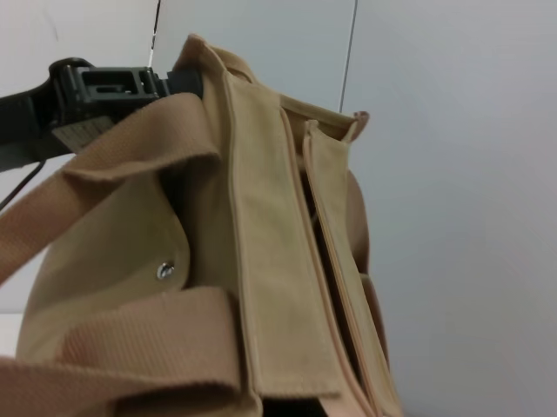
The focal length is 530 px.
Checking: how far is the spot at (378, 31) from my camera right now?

The estimated depth of the spot at (378, 31) from the camera is 641 millimetres.

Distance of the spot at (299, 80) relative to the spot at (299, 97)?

The 3D distance between the spot at (299, 97) and the spot at (299, 80) comes to 24 millimetres.

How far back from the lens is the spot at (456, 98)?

The camera is separated from the spot at (456, 98) by 573 millimetres.

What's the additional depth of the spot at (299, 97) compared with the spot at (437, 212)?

The depth of the spot at (299, 97) minus the depth of the spot at (437, 212) comes out to 127 millimetres.

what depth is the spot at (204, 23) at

The camera depth at the spot at (204, 23) is 823 millimetres.

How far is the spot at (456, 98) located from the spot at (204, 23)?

The actual distance between the spot at (456, 98) and the spot at (204, 23) is close to 433 millimetres.

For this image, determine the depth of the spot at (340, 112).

From the lens, the spot at (340, 112) is about 657 millimetres away.

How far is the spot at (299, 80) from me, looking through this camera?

The camera depth at the spot at (299, 80) is 700 millimetres.

